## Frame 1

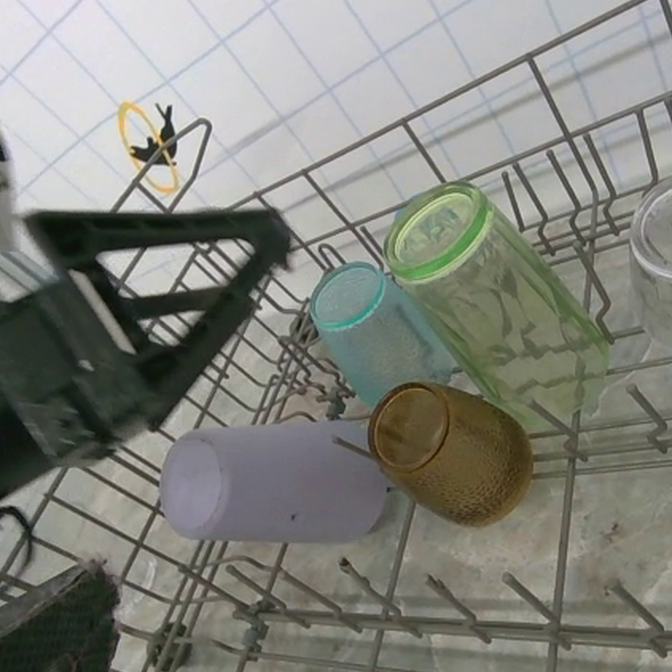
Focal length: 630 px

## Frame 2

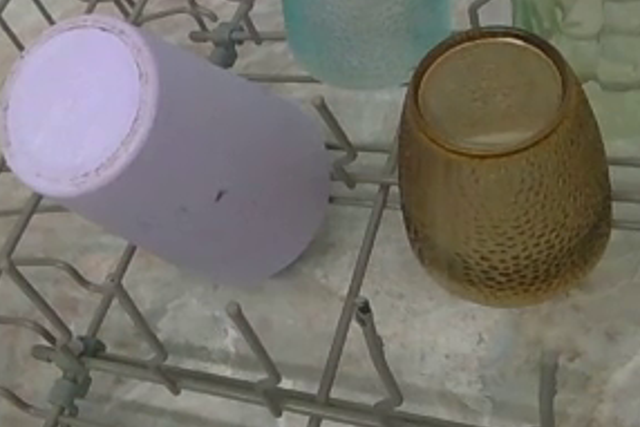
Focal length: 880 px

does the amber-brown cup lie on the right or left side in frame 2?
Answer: Right.
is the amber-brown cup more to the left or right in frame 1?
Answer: Right.
